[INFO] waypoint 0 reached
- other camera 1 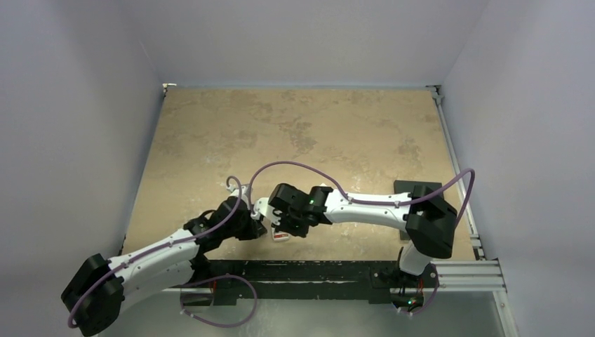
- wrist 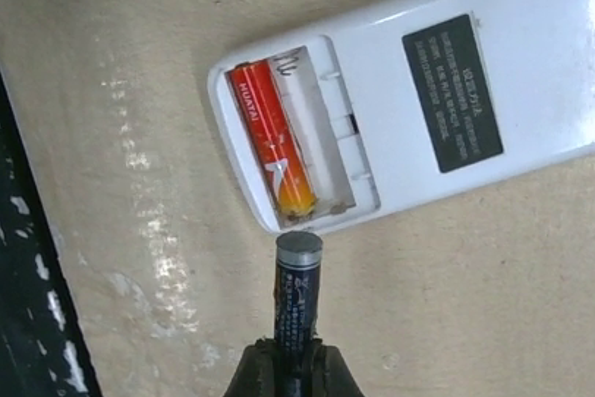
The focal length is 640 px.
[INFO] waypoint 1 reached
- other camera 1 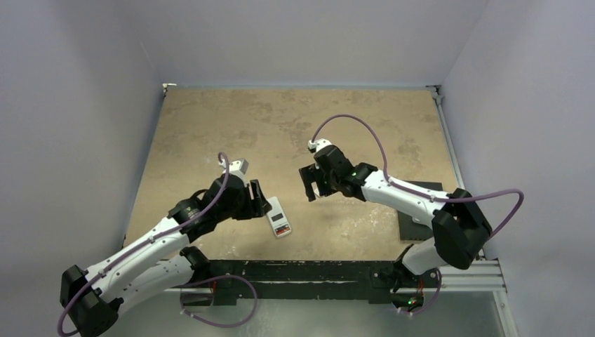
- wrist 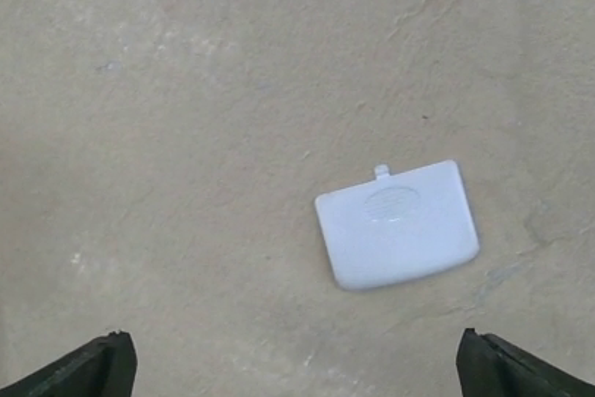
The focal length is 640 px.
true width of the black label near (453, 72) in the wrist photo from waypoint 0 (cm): 1.6
